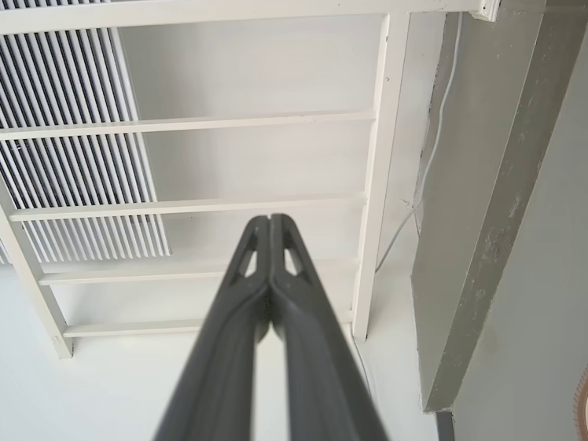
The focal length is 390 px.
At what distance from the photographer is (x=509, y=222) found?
0.764m

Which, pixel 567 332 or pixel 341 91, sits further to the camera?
pixel 341 91

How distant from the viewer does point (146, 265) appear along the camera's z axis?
1117mm

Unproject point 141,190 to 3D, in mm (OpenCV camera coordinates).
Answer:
(-357, -70, 878)

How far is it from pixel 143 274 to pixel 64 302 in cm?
35.2

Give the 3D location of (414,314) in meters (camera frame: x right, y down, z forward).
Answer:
(0.345, 0.270, 1.165)

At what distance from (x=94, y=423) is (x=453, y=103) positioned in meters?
1.243

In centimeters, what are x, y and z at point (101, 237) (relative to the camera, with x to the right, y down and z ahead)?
(-50.4, 4.5, 97.7)

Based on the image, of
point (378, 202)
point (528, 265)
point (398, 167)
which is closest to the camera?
point (528, 265)

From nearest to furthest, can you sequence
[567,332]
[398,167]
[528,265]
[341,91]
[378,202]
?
1. [567,332]
2. [528,265]
3. [378,202]
4. [341,91]
5. [398,167]

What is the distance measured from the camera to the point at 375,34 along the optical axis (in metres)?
0.905

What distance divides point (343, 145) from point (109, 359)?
3.001 feet

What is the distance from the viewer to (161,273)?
993 mm

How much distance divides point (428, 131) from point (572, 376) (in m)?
0.587

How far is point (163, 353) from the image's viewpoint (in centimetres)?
112.3

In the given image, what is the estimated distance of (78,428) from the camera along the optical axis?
41.73 inches

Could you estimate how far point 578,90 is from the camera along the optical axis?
60.4 cm

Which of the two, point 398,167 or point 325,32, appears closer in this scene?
point 325,32

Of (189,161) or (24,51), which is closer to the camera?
(24,51)

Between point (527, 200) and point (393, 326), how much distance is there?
1.822 feet

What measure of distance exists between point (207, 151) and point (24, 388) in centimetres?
87.9

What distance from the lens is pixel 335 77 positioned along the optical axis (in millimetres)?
959

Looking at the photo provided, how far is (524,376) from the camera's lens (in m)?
0.804
